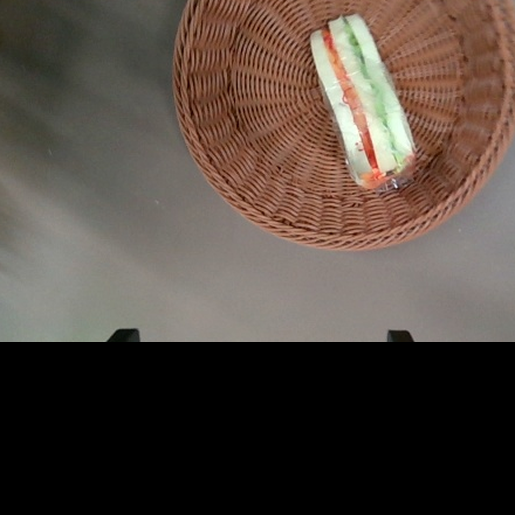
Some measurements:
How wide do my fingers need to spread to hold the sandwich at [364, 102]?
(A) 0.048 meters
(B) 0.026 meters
(A) 0.048 meters
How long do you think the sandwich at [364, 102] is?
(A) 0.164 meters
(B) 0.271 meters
(A) 0.164 meters
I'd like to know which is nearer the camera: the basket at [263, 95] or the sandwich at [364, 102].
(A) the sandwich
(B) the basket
(A) the sandwich
